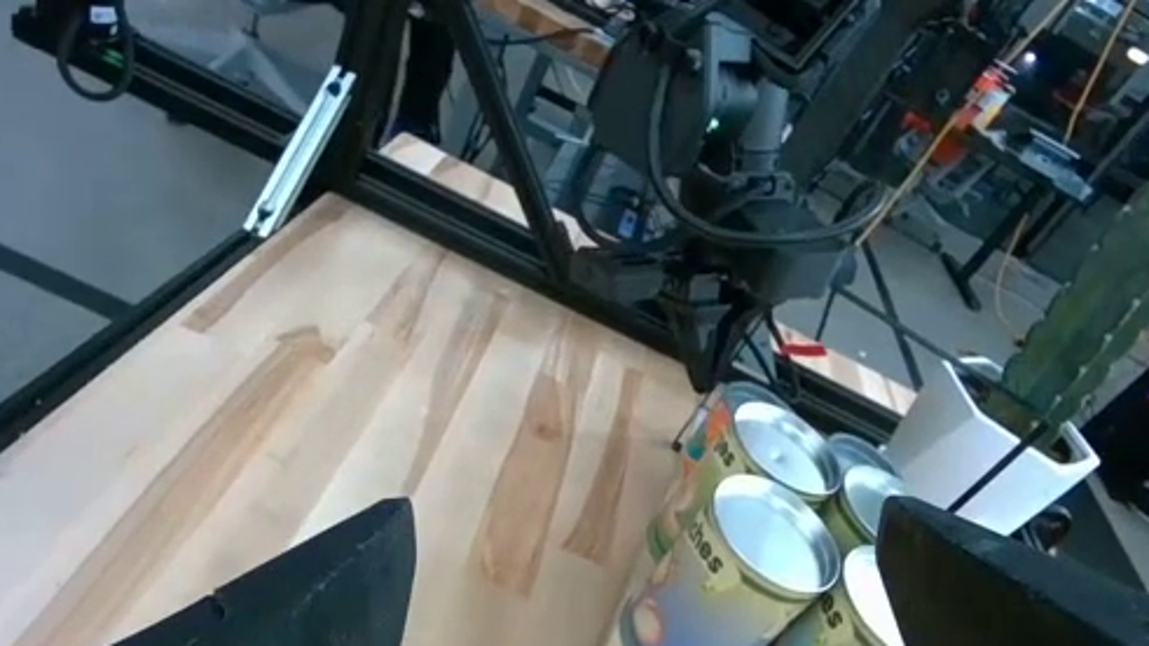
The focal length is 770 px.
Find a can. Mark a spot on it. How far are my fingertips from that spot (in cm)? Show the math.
Where the fingertips would meet: pixel (666, 542), depth ≈ 10.9 cm
Can: pixel (752, 562), depth ≈ 33.0 cm
Ahead = object depth - fingertip depth = 33.0 - 10.9 = 22.1 cm
Right of the fingertips ≈ 5.9 cm
Down from the fingertips ≈ 4.7 cm
Total distance = sqrt(ahead^2 + right^2 + down^2) = sqrt(22.1^2 + 5.9^2 + 4.7^2) = 23.4 cm
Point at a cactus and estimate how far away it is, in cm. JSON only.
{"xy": [1143, 265], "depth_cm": 50.6}
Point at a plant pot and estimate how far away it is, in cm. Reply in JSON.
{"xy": [944, 448], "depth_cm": 59.5}
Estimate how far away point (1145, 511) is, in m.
3.20
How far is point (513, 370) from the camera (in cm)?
58.9
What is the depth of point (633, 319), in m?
0.70
